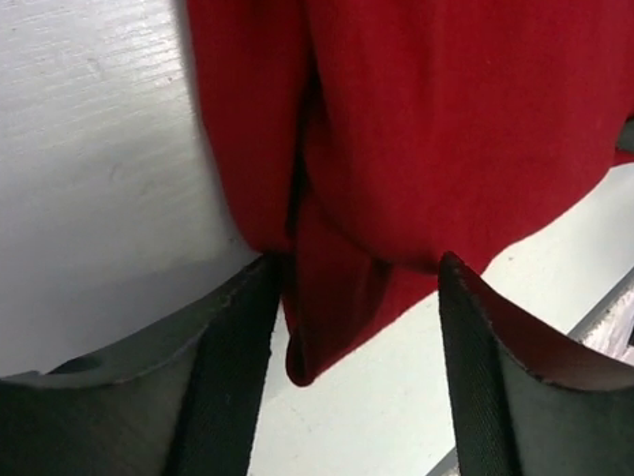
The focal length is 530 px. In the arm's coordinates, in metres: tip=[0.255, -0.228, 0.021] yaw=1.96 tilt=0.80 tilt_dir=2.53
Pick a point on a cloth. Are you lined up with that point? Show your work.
Cloth: pixel (431, 45)
Where the gripper would land if lowered straight down: (351, 287)
Gap right in the image ≈ 0.024 m
Gap up in the image ≈ 0.064 m
Image right, in the arm's axes = (cos(yaw), sin(yaw)) = (cos(1.96), sin(1.96)) = (-0.379, 0.925)
Image up, in the arm's axes = (-sin(yaw), cos(yaw)) = (-0.925, -0.379)
Move = gap right × image right + gap up × image up = 0.024 × (-0.379, 0.925) + 0.064 × (-0.925, -0.379) = (-0.068, -0.002) m
Goal = tip + move = (0.255, -0.228) + (-0.068, -0.002) = (0.187, -0.230) m
Length of the move = √((-0.068)² + (-0.002)²) = 0.068 m
Lined up (within 0.02 m)? 0.068 ≥ 0.02, so no
